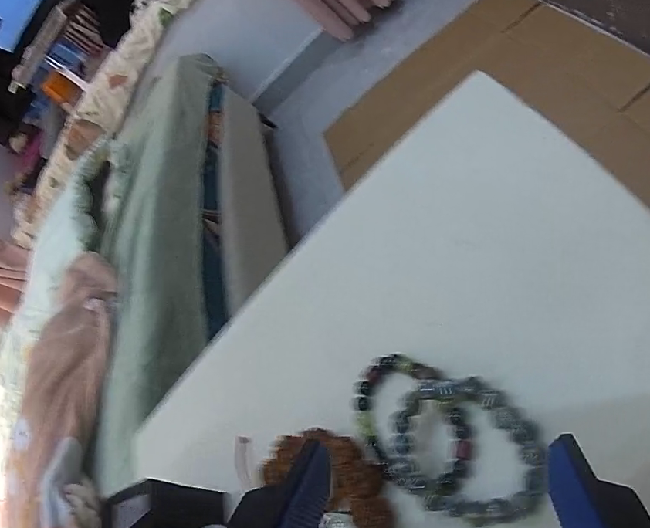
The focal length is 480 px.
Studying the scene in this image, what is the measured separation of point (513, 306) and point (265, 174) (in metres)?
1.156

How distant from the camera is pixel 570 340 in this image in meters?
0.159

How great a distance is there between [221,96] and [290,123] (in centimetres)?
28.3

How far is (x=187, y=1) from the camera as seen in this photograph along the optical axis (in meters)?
1.444

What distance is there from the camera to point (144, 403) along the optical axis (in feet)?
1.641

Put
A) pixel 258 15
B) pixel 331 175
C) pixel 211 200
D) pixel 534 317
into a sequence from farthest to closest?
pixel 258 15
pixel 331 175
pixel 211 200
pixel 534 317

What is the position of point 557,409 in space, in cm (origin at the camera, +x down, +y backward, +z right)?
(5.3, -15.2, 8.3)

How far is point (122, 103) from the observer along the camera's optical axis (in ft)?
5.350

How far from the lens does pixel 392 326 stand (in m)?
0.235

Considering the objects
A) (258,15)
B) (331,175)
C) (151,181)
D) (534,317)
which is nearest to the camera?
(534,317)

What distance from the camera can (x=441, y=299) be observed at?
0.712 ft

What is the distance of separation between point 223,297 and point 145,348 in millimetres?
229

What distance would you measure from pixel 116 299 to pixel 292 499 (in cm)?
67.3

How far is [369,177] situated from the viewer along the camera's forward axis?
304 mm

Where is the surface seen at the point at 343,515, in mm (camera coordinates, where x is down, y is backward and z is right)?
(121, -210, 4)

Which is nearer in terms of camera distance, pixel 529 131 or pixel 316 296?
pixel 529 131

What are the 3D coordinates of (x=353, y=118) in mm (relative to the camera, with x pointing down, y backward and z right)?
(-416, -1318, 69)

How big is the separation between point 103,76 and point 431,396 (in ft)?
5.960

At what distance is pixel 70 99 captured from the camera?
1.672 metres

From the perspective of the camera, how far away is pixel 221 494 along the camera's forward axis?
28.8 centimetres

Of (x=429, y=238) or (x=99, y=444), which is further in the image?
(x=99, y=444)

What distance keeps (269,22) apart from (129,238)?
1155 mm

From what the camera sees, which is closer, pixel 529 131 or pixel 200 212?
pixel 529 131
